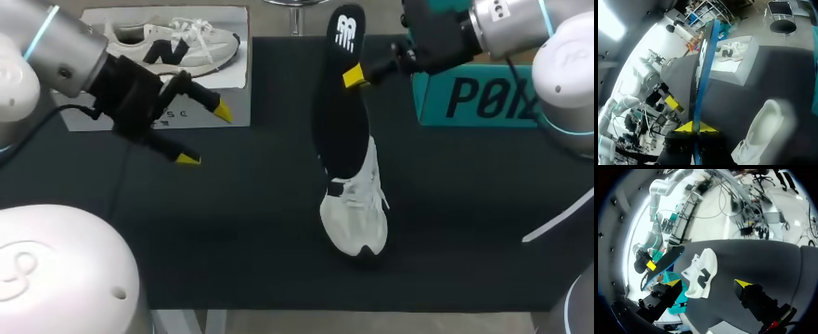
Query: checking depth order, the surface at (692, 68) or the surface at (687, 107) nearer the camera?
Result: the surface at (687, 107)
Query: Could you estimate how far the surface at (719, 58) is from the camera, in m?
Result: about 0.674 meters
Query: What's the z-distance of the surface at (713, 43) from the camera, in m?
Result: about 0.077 meters
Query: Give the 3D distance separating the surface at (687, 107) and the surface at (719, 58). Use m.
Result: about 0.438 meters
